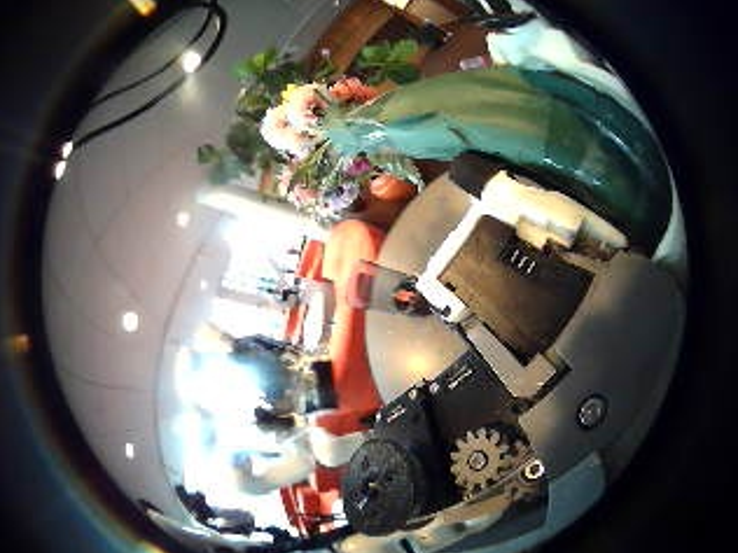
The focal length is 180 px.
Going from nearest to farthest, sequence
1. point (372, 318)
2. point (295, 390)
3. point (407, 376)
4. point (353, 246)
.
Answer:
point (295, 390) → point (407, 376) → point (372, 318) → point (353, 246)

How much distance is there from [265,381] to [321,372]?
100.5cm

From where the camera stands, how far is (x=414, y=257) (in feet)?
2.087

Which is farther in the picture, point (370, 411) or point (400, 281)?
point (370, 411)

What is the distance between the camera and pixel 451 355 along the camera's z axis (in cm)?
41.3

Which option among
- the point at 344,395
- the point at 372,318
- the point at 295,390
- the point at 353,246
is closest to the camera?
the point at 295,390

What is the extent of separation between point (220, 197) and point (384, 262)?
3.166m

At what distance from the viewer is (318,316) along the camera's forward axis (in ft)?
7.267

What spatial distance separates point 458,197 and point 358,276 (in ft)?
1.396

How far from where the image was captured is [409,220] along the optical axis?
2.353 ft

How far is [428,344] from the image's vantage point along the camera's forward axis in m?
0.487

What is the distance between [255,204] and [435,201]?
3.032m

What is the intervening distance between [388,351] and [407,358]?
0.098 meters

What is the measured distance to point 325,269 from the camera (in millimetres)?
2738

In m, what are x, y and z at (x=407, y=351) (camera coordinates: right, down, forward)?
(0.127, 0.245, 0.548)

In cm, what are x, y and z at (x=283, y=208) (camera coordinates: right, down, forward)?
(-148.0, -117.9, 275.9)

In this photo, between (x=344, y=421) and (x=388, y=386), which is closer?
(x=388, y=386)

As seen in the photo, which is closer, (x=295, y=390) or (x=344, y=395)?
(x=295, y=390)

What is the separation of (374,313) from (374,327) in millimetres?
61

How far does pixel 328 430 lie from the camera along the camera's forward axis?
4.050ft

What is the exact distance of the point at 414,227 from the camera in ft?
2.221

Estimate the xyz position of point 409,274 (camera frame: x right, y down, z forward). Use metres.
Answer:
(0.149, -0.008, 0.638)

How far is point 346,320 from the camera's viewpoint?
1226mm
